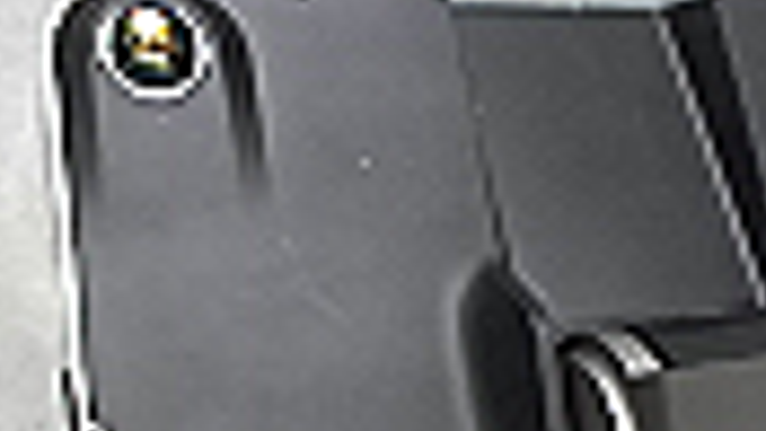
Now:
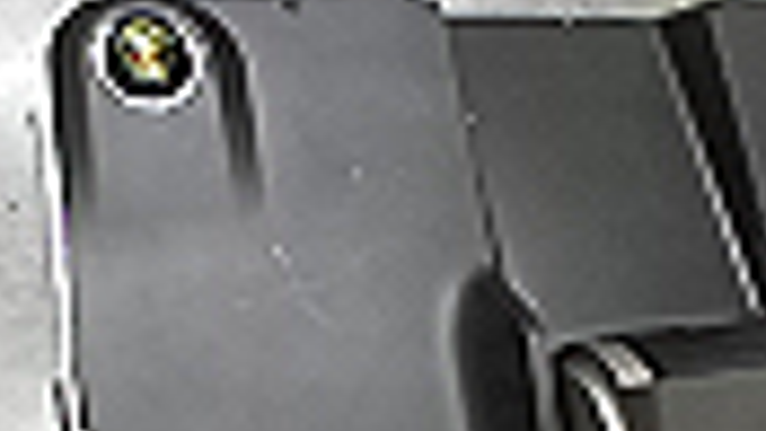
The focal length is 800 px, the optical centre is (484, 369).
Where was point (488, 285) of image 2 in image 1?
[497, 277]
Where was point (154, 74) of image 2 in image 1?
[161, 66]
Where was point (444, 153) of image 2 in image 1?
[452, 145]
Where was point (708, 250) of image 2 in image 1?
[717, 245]
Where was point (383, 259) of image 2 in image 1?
[390, 251]
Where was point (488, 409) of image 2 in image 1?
[496, 400]
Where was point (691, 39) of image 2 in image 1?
[699, 31]
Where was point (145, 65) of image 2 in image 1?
[153, 57]
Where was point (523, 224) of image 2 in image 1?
[531, 215]
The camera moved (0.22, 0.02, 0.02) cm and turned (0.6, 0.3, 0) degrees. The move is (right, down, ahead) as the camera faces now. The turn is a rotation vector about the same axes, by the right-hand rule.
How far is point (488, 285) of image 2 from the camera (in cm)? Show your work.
Same point in image 1: (497, 277)
Lens distortion: small
With the camera's turn undone = (497, 277) rotated by (-0.6, -0.3, 0) degrees = (493, 285)
Disparity in x = 493 - 488 = 5 px, too small to triangulate
Estimated depth ≈ 44.4 cm
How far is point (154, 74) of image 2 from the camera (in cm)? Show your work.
Same point in image 1: (161, 66)
Lens distortion: small
With the camera's turn undone = (161, 66) rotated by (-0.6, -0.3, 0) degrees = (157, 75)
Disparity in x = 157 - 154 = 3 px, too small to triangulate
Estimated depth ≈ 41.5 cm
